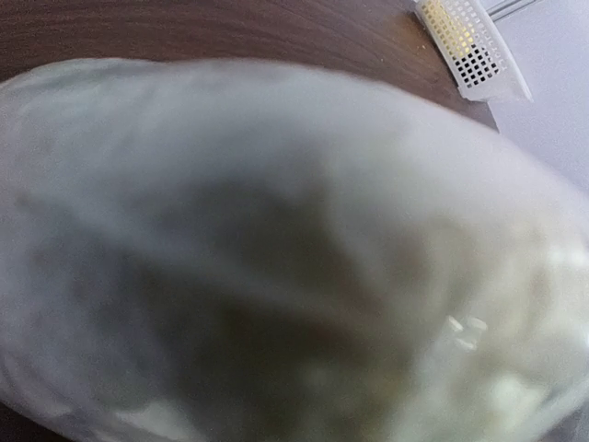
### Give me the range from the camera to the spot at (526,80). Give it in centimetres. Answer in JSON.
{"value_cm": 54.9}

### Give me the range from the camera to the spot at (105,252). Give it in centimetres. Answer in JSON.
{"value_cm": 9.6}

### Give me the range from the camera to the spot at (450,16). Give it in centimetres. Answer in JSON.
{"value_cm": 36.5}

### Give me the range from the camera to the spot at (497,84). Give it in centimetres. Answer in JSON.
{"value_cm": 36.4}

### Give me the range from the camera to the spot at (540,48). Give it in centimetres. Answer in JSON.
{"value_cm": 49.8}

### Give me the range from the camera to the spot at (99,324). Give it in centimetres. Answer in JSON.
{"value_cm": 8.8}

